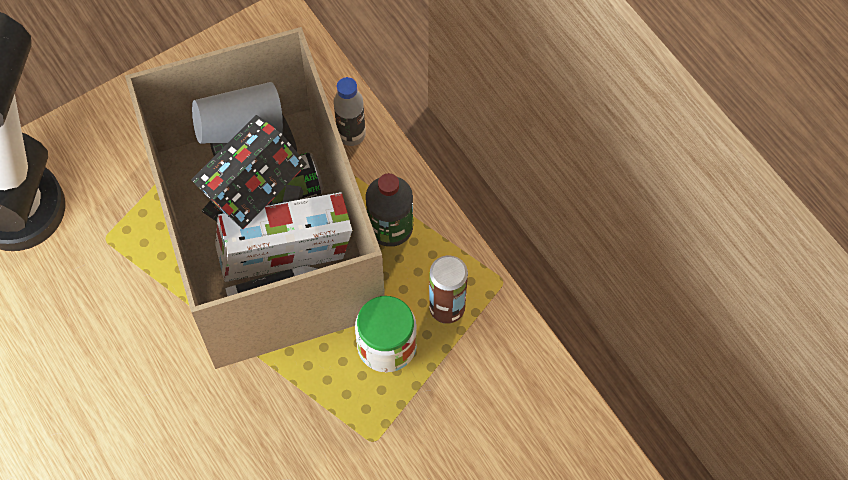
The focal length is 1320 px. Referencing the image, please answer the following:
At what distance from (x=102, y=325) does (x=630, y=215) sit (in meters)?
0.88

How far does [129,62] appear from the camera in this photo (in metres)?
2.94

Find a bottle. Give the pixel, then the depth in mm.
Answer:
[390, 209], 1905 mm

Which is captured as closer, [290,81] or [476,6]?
[290,81]

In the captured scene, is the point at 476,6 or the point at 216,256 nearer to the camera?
the point at 216,256

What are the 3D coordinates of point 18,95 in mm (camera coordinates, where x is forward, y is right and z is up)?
(2899, -888, 316)

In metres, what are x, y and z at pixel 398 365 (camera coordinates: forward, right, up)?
(1.896, -0.037, -0.180)

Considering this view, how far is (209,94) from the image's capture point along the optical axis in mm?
1971

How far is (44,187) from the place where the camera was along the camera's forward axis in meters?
2.01

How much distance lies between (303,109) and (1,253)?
0.51m

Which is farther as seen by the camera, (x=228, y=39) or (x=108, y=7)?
(x=108, y=7)

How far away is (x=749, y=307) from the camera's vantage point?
2007 millimetres

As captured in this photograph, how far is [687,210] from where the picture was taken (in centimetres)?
201.9

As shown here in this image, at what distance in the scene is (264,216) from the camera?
6.020 feet

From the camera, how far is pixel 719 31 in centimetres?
297.3

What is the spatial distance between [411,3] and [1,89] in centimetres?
151.6

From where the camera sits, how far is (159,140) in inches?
80.22

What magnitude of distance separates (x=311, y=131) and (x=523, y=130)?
519 millimetres
